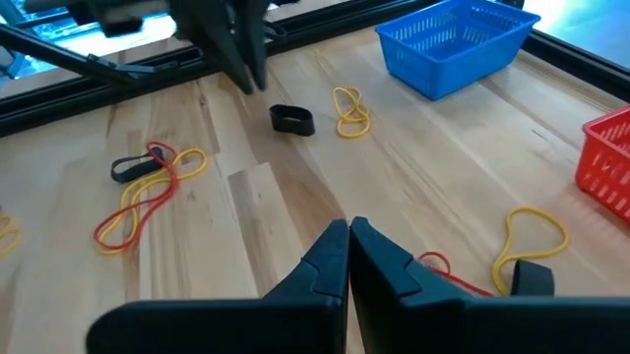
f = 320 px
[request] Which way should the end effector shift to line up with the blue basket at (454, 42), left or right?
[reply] right
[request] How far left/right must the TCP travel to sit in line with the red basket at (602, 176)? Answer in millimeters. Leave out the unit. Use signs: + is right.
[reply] 201
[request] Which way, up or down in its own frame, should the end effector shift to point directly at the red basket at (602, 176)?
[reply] down
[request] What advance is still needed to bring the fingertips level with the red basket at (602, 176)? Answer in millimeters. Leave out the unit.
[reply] 128
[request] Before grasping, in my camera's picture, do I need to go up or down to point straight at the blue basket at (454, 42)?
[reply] up
